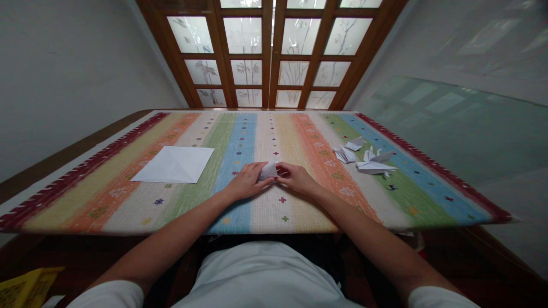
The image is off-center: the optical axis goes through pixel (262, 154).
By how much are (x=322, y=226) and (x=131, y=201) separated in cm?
52.4

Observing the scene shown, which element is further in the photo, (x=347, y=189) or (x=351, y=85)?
(x=351, y=85)

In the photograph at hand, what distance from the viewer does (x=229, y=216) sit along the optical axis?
34.3cm

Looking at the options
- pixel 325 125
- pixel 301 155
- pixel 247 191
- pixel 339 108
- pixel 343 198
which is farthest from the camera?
pixel 339 108

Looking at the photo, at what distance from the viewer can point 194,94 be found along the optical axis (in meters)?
2.088

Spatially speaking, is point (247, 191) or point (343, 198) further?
point (343, 198)

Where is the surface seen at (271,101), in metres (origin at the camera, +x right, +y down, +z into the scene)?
(0.150, -1.166, 2.209)

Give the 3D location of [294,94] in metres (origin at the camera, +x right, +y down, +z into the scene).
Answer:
(0.515, -1.264, 2.108)

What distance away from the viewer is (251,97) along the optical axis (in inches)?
85.10

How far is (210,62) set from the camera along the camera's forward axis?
5.705ft

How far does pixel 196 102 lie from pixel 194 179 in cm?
233.8

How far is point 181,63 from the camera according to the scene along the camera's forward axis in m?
1.734

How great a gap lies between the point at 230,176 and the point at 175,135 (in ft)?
1.380

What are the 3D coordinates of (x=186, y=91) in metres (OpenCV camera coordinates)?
(-1.155, -1.276, 2.016)

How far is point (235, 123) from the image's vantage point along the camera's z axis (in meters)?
0.729

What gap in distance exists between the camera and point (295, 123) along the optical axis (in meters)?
0.735

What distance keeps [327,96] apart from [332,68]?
18.64 inches

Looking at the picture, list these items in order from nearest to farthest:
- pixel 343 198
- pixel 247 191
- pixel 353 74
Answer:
pixel 247 191, pixel 343 198, pixel 353 74

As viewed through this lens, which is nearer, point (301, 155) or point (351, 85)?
point (301, 155)

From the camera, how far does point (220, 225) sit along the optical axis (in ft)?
1.064

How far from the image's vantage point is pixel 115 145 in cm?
58.2

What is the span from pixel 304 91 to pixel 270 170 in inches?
89.25

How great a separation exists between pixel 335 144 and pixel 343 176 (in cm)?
21.3
